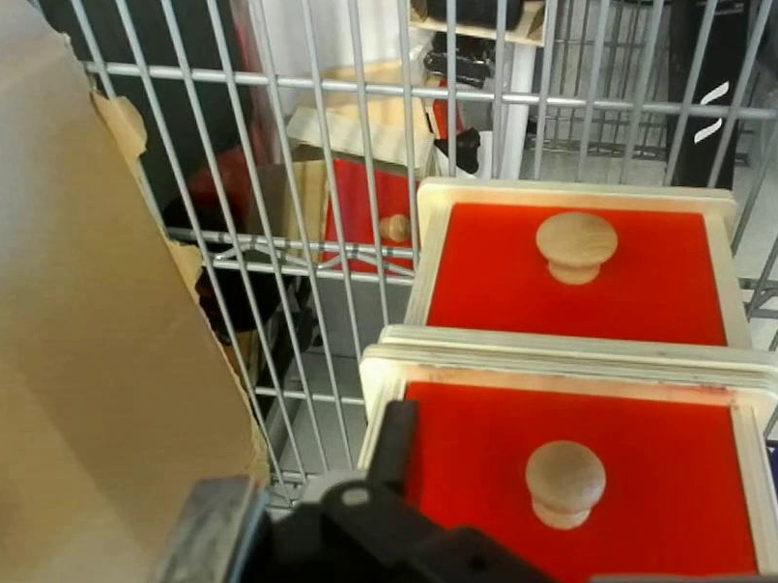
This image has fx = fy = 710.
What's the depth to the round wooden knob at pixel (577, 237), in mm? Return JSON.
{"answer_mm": 289}
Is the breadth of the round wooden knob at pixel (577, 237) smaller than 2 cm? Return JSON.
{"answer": false}
